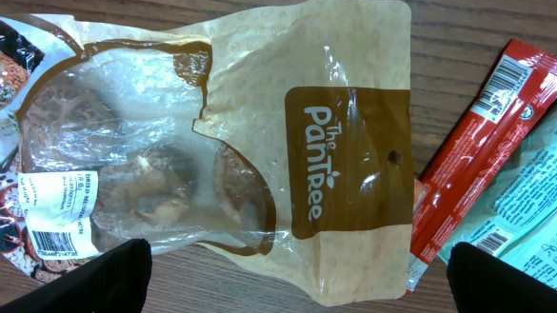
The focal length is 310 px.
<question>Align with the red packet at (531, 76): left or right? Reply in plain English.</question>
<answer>The side of the gripper that the red packet at (531, 76) is on is the right.</answer>
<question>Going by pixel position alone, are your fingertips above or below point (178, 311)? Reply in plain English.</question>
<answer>In the picture, the fingertips are above point (178, 311).</answer>
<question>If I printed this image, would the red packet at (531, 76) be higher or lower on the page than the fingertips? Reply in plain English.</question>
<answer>In the image, the red packet at (531, 76) appears higher than the fingertips.</answer>
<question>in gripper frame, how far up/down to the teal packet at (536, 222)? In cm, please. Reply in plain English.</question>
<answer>The up/down offset of the teal packet at (536, 222) from the tool axis, in the end effector's frame, is 3.3 cm down.</answer>
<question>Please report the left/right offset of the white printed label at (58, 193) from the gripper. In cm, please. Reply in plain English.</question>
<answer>The sideways correction needed to align the end effector with the white printed label at (58, 193) is 12.2 cm to the left.</answer>
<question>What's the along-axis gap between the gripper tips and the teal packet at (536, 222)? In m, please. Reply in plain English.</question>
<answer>Ignoring sideways offset, the teal packet at (536, 222) is ahead of the fingertips along the gripper's pointing direction by 0.057 m.</answer>
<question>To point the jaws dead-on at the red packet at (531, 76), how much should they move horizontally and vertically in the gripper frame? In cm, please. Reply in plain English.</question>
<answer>The sideways and vertical offset from the gripper's axis to the red packet at (531, 76) is 11.4 cm to the right and 3.8 cm up.</answer>
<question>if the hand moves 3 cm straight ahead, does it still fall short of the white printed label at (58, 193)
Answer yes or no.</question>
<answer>yes</answer>
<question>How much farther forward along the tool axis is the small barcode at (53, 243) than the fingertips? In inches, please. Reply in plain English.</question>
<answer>Depth-wise, along the approach, the small barcode at (53, 243) lies in front of the fingers by 1.9 in.</answer>
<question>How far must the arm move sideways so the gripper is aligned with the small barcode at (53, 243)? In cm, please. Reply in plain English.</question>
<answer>Lining my fingers up with the small barcode at (53, 243) takes a sideways move of 12.6 cm to the left.</answer>
